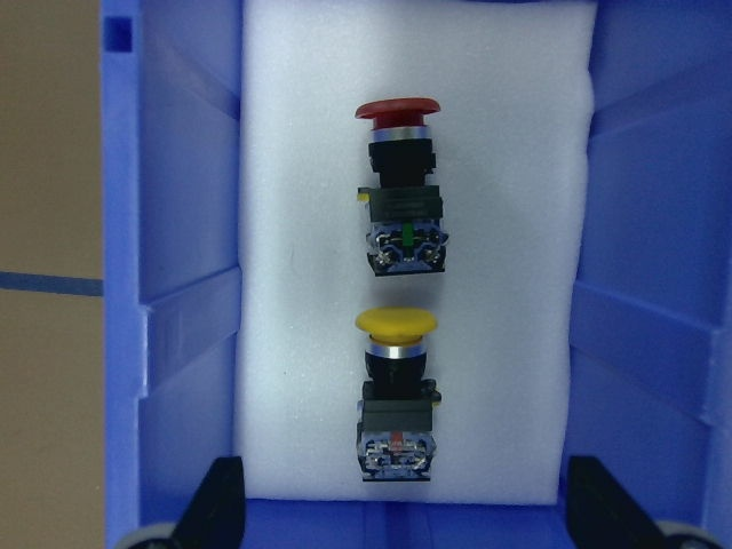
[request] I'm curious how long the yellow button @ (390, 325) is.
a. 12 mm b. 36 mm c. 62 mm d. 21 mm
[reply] b.
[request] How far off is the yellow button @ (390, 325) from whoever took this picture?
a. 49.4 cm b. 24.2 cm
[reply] b.
